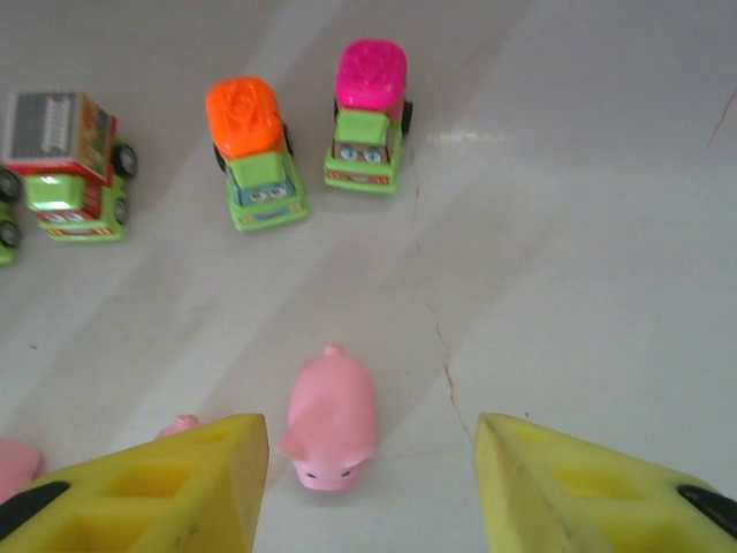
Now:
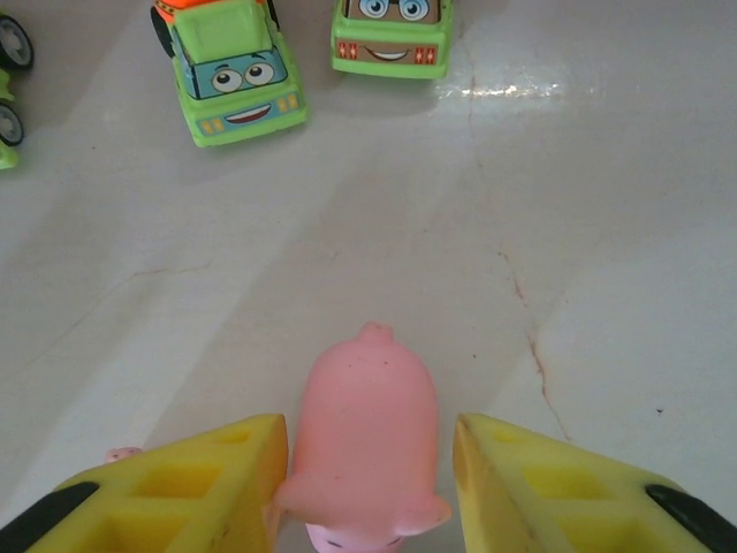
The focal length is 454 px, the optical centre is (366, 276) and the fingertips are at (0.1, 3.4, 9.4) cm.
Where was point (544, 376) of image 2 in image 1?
[453, 388]
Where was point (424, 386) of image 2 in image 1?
[361, 384]
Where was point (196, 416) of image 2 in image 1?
[226, 402]
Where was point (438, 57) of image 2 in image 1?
[390, 182]
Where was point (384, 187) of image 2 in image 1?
[354, 259]
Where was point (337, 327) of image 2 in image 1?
[319, 348]
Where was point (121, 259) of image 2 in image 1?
[184, 299]
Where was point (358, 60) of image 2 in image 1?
[341, 180]
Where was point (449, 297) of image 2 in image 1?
[393, 333]
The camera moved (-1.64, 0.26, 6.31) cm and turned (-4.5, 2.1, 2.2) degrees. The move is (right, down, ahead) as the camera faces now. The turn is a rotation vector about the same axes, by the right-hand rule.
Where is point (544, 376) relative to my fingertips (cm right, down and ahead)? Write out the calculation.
Match in image 1: (453, 388)
Lens distortion: small
Without the rotation = (453, 388) rotated by (4.5, -2.1, -2.2) degrees = (438, 347)
Shift in x = 438 - 544 = -106 px
Pixels from centre = 438 - 366 = 72 px
Depth = (focal length * move right - pixels from centre * move ahead) / shift = (454 * (-1.64) - 72 * 6.31) / (-106) = (-744.56 - 454.32) / (-106) = -1198.88 / (-106) = 11.3 cm
Right of the camera = (x - centre x) * depth / focal length = (544 - 366) * 11.3 / 454 = 4.4 cm
Down from the camera = (y - centre y) * depth / focal length = (376 - 276) * 11.3 / 454 = 2.5 cm
From the fingertips = (right, down, depth) - fingertips = (4.4, 2.5, 11.3) - (0.1, 3.4, 9.4) = (4.3, -0.9, 1.9) cm
Would the fingertips close on that exact spot? no
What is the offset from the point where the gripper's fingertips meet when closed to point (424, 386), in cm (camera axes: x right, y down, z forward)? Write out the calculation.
Match in image 1: (361, 384)
Lens distortion: small
Without the rotation = (361, 384) rotated by (4.5, -2.1, -2.2) degrees = (348, 347)
Shift in x = 348 - 424 = -76 px
Pixels from centre = 348 - 366 = -18 px
Depth = (focal length * move right - pixels from centre * move ahead) / shift = (454 * (-1.64) - (-18) * 6.31) / (-76) = (-744.56 - (-113.58)) / (-76) = -630.98 / (-76) = 8.3 cm
Right of the camera = (x - centre x) * depth / focal length = (424 - 366) * 8.3 / 454 = 1.1 cm
Down from the camera = (y - centre y) * depth / focal length = (386 - 276) * 8.3 / 454 = 2.0 cm
From the fingertips = (right, down, depth) - fingertips = (1.1, 2.0, 8.3) - (0.1, 3.4, 9.4) = (1.0, -1.4, -1.1) cm
Would the fingertips close on that exact spot? maybe
